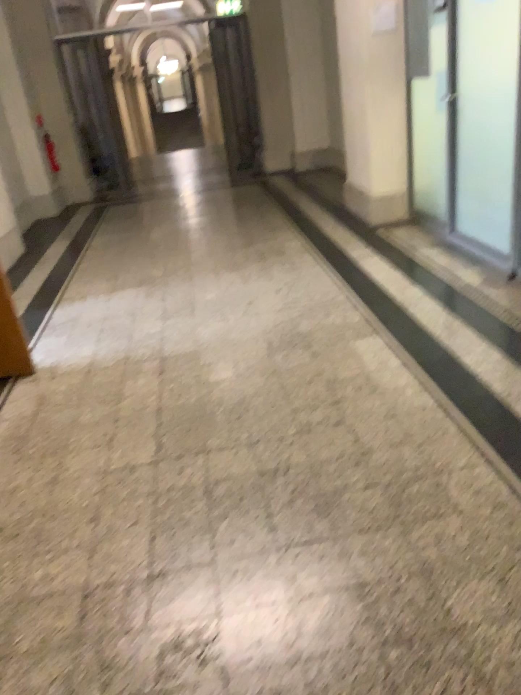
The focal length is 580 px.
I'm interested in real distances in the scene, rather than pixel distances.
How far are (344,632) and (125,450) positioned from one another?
1269 mm

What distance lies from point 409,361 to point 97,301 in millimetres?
2425

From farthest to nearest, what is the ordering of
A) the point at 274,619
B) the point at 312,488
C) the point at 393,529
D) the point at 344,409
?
the point at 344,409 → the point at 312,488 → the point at 393,529 → the point at 274,619

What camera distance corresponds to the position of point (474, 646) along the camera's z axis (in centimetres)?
147

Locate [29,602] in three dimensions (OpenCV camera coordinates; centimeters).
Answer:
(-71, 79, 178)

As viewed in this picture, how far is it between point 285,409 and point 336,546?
865 mm

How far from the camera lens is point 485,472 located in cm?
206

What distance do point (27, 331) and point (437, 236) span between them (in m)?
3.20

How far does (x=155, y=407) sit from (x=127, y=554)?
0.96 m

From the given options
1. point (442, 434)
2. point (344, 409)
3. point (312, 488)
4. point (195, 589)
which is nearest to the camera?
point (195, 589)

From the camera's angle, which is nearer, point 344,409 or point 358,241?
point 344,409

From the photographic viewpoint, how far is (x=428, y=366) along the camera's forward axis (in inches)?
110

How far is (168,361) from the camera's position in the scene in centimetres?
323

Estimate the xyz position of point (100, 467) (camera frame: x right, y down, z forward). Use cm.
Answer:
(-66, 50, 238)

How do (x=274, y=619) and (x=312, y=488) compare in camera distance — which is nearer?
(x=274, y=619)

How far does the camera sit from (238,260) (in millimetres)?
4770

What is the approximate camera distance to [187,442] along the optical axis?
97.5 inches

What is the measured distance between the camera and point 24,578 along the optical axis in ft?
6.16

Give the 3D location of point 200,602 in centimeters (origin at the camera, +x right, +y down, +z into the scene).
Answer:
(-18, 75, 169)

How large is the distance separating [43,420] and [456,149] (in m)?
3.22

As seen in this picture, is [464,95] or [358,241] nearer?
[464,95]

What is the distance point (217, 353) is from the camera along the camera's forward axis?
3.25 meters

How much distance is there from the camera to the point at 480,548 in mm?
1759
